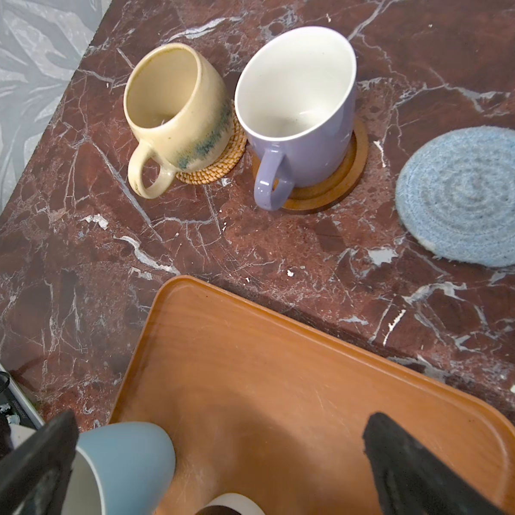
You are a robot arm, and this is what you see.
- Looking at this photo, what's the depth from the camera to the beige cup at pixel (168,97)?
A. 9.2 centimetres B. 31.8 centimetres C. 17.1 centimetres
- B
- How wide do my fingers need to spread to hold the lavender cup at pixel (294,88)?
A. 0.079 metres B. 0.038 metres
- A
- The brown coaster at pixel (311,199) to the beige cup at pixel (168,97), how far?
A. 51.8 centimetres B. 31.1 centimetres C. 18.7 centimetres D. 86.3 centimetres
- C
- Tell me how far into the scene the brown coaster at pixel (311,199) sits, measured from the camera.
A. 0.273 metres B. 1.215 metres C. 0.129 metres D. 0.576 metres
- A
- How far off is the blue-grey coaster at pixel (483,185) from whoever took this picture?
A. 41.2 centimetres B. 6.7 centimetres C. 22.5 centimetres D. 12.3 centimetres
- C
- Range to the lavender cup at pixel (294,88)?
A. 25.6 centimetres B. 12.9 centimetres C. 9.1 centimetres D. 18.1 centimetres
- A
